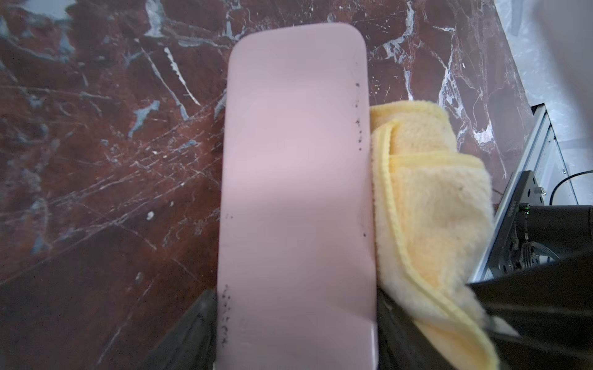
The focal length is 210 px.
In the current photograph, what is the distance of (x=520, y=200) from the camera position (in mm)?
299

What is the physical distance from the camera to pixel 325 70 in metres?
0.098

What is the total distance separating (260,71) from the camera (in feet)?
0.337

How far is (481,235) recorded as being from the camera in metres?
0.072

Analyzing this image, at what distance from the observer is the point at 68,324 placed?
3.37 inches

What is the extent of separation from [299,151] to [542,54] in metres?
0.631

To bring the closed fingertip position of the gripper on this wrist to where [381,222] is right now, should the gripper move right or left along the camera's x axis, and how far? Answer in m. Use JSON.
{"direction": "right", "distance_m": 0.034}

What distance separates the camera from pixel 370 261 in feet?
0.275

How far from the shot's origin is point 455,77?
268 millimetres

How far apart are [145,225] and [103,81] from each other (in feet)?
0.221

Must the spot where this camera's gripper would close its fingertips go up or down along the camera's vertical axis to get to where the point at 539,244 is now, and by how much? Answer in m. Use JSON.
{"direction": "down", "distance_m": 0.025}

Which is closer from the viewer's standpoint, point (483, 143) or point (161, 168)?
point (161, 168)

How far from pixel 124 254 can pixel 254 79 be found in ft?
0.323

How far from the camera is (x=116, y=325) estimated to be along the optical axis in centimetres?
9.2

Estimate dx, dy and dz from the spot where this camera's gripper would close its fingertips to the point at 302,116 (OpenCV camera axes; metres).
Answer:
(0.003, -0.080, 0.000)

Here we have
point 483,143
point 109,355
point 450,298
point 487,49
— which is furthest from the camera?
point 487,49

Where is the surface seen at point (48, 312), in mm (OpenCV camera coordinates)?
(-99, 48, 83)

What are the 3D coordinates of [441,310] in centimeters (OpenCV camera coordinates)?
(4.8, 3.9, 6.8)

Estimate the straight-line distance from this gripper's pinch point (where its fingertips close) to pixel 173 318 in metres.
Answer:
0.062

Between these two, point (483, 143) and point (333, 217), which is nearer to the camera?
point (333, 217)

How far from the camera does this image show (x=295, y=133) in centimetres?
9.5

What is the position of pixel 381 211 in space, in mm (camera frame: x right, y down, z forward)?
(34, 10, 82)

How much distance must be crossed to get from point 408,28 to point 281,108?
223mm

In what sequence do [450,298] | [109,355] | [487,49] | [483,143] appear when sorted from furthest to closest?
[487,49] > [483,143] > [109,355] > [450,298]

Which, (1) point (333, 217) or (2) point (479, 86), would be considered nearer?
(1) point (333, 217)

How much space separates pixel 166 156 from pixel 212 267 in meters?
0.060

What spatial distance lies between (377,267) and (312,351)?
4.0 cm
